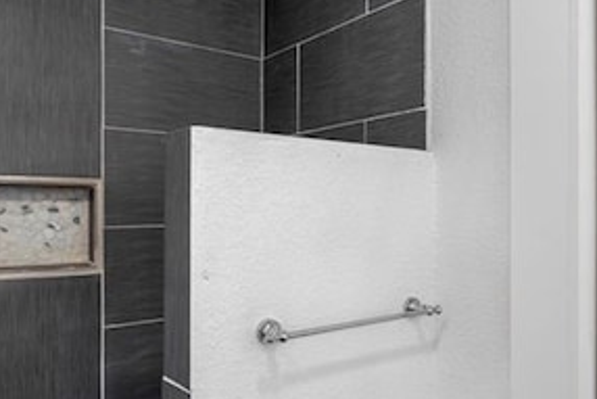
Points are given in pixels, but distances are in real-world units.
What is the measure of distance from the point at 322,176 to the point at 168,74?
0.83 m

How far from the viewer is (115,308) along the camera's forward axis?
176 centimetres

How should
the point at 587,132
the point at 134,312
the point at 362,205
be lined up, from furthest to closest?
1. the point at 134,312
2. the point at 362,205
3. the point at 587,132

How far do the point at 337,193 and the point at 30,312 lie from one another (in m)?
0.87

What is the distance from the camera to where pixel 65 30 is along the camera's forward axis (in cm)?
171

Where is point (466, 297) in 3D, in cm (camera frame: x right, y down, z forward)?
(36, 21, 128)

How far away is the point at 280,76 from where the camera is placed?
1.95 meters

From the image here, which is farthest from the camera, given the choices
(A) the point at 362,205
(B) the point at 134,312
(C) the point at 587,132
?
(B) the point at 134,312

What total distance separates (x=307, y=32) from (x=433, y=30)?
515mm

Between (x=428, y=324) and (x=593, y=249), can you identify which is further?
(x=428, y=324)

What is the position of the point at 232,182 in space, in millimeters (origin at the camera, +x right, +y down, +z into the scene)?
(-106, -27, 1107)

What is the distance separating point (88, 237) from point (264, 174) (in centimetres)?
78

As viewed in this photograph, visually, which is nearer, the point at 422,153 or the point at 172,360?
the point at 172,360

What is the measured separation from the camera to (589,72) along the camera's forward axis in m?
1.06

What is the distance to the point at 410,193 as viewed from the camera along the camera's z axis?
134 cm

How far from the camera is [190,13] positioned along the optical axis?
191 centimetres

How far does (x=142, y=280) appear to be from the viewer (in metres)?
1.81

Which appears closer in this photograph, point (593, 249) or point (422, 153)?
point (593, 249)

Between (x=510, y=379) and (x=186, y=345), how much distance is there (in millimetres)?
604

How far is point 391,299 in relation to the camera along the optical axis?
1316 mm

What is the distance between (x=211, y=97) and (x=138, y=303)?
2.08 feet

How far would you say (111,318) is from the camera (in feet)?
5.74

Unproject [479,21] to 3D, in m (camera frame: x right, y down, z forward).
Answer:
(0.37, -0.36, 1.26)
